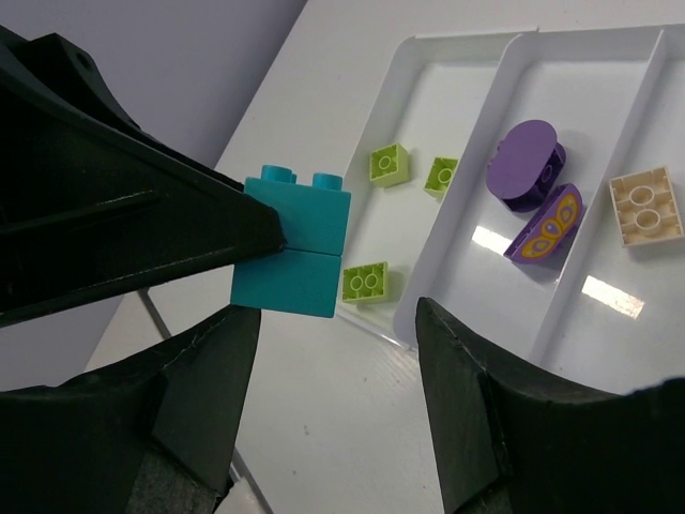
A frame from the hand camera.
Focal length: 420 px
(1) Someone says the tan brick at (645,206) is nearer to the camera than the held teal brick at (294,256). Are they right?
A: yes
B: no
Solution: B: no
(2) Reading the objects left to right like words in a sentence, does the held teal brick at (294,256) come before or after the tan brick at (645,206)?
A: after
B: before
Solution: B: before
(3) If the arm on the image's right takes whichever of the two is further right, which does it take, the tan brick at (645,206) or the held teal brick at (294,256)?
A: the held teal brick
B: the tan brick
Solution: B: the tan brick
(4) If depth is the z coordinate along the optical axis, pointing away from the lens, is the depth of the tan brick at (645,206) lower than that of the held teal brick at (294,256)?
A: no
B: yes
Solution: A: no
